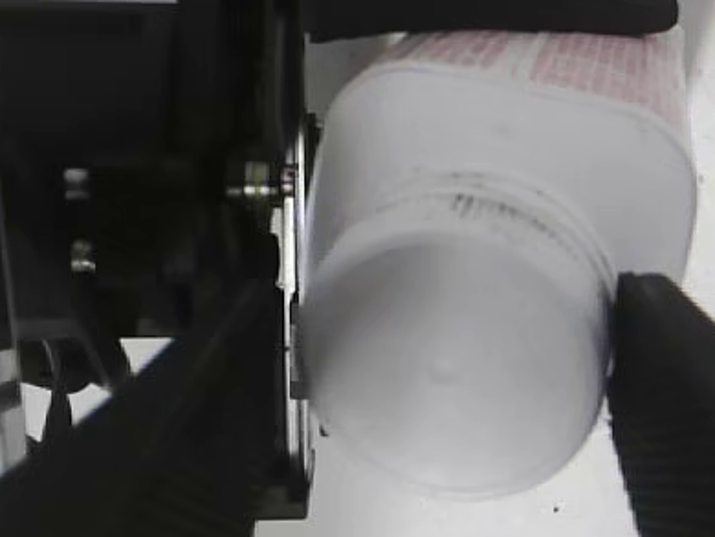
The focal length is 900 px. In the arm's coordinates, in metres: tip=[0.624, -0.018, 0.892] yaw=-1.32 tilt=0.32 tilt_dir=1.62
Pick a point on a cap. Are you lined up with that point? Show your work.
Cap: at (453, 365)
Where the gripper would land: (444, 345)
Error right in the image ≈ 0.004 m
Error up in the image ≈ 0.003 m
Image right, in the arm's axes = (cos(yaw), sin(yaw)) = (cos(-1.32), sin(-1.32)) = (0.248, -0.969)
Image up, in the arm's axes = (-sin(yaw), cos(yaw)) = (0.969, 0.248)
Move = error right × image right + error up × image up = 0.004 × (0.248, -0.969) + 0.003 × (0.969, 0.248) = (0.004, -0.003) m
New position = tip + move = (0.624, -0.018) + (0.004, -0.003) = (0.628, -0.021) m
Distance to move = √(0.004² + (-0.003)²) = 0.005 m
Lined up (within 0.02 m)? 0.005 < 0.02, so yes
